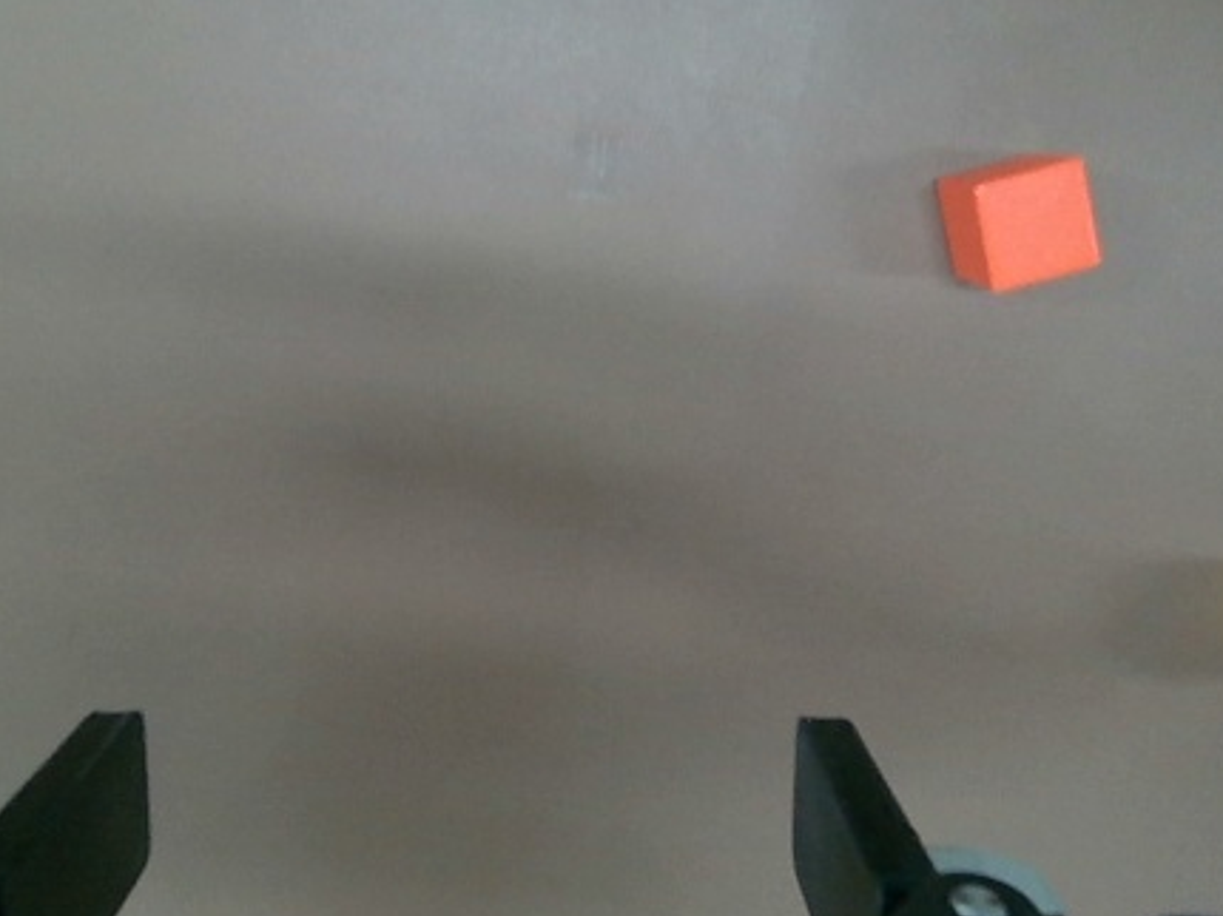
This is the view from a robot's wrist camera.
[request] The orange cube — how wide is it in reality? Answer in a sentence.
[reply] I'd say 64 mm.
